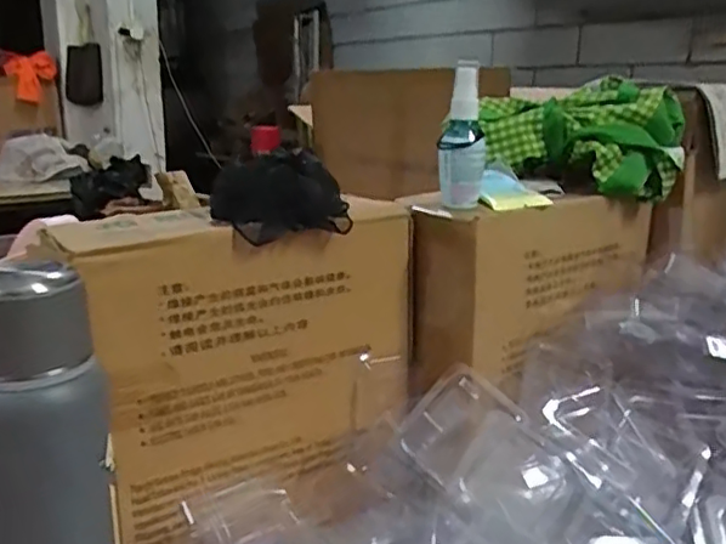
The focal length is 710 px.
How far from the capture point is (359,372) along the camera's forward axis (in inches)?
24.17

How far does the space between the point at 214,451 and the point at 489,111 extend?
44.7cm

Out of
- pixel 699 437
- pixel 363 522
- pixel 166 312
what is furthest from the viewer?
pixel 363 522

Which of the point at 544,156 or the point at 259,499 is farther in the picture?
the point at 544,156

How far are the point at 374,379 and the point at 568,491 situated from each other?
18.3 cm

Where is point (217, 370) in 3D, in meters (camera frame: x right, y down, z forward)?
(-0.111, 0.075, 0.539)

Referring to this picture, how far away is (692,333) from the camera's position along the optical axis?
66.1cm

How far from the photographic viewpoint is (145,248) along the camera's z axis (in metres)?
0.492

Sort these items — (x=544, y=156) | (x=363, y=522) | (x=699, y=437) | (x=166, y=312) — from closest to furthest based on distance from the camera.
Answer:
1. (x=166, y=312)
2. (x=699, y=437)
3. (x=363, y=522)
4. (x=544, y=156)

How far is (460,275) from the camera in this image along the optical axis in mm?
606

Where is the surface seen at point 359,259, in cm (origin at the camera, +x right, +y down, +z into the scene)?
(-0.3, -1.1, 58.8)

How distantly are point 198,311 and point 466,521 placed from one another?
0.902 feet

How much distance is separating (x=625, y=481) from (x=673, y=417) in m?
0.070

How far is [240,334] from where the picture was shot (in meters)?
0.544

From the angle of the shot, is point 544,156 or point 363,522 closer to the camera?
point 363,522

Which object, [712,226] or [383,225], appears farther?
[712,226]

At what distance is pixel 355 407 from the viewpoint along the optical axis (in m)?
0.617

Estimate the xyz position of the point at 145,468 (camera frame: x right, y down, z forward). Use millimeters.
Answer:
(-162, 145, 524)

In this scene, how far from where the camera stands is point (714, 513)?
49.2cm

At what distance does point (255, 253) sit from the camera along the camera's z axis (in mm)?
532

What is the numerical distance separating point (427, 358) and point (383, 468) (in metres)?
0.108

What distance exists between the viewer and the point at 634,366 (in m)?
0.678

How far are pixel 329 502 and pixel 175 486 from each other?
144mm
